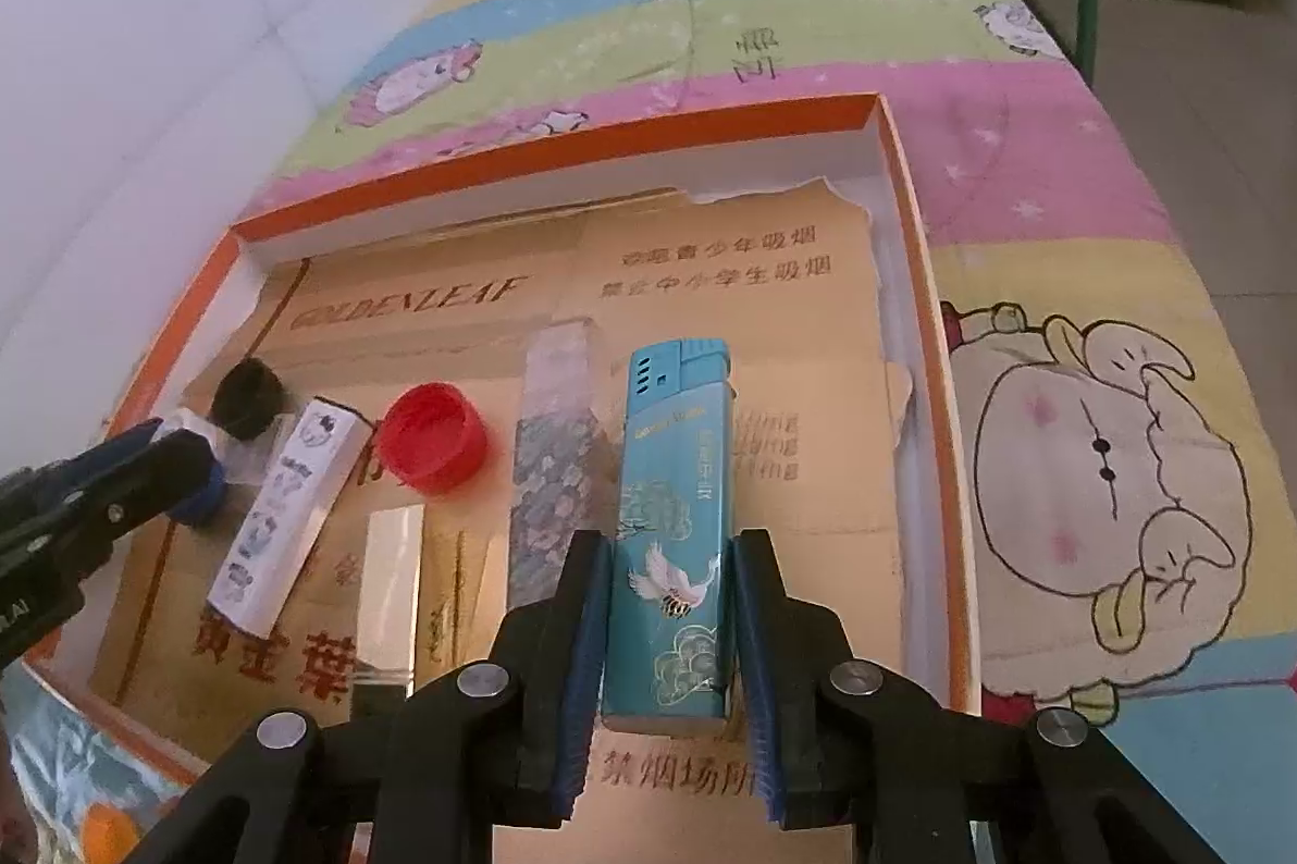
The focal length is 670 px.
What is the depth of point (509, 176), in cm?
24.3
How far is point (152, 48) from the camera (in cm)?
30.1
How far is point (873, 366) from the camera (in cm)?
17.1
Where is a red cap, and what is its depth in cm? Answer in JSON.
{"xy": [430, 439], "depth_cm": 18.3}
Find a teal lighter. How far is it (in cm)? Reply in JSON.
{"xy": [666, 675], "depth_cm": 10.6}
